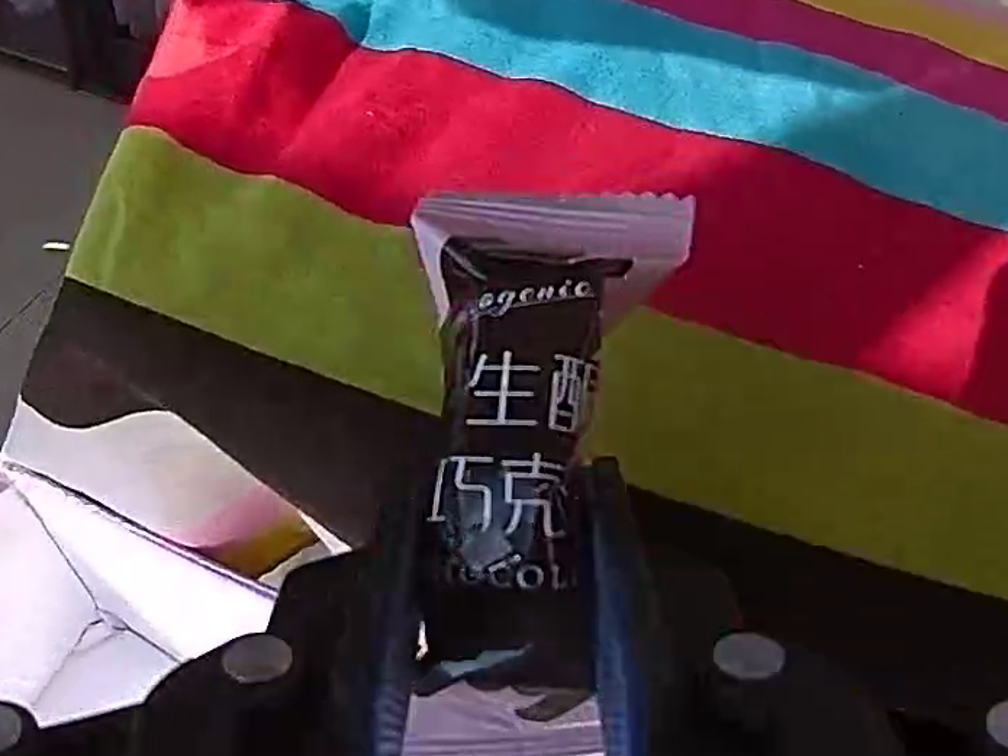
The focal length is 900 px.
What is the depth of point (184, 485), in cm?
23.9
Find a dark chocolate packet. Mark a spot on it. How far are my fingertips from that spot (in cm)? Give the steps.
Where the fingertips would meet: at (509, 504), depth ≈ 13.1 cm
Dark chocolate packet: at (506, 595), depth ≈ 10.1 cm
Forward = object depth − fingertip depth = 10.1 − 13.1 = -3.0 cm
Right of the fingertips ≈ 0.0 cm
Down from the fingertips ≈ 0.3 cm
Distance = √(forward² + right² + down²) = √((-3.0)² + 0.0² + 0.3²) = 3.0 cm
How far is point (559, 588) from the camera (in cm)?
10.1
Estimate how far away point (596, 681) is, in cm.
9.2
